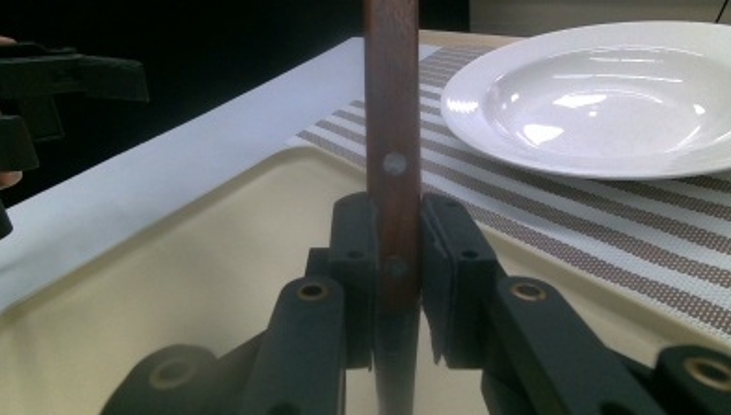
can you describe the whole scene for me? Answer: a dark gripper is holding something with a brown wooden handle upright over a cream tray. to the right there's a shiny white dish on a striped placemat, and part of another dark gripper or tool pokes in from the left. the tray and mat sit on a pale tabletop with a dark area behind it.
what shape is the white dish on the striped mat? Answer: round with a wide rim
Is pixel (140, 147) nearer the camera than pixel (263, 242) is? Answer: no
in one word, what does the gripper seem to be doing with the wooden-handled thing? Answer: holding
Could you estimate how far the handle at (393, 147) is from the camera? Answer: approximately 8.9 centimeters
Ranking pixel (614, 164) and pixel (365, 218) by distance from the camera, which comes out farther? Answer: pixel (614, 164)
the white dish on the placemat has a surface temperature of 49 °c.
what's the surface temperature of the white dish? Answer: it's 49 °c.
What depth would a depth sensor at the camera report for pixel (570, 207)? Answer: approximately 23.3 centimeters
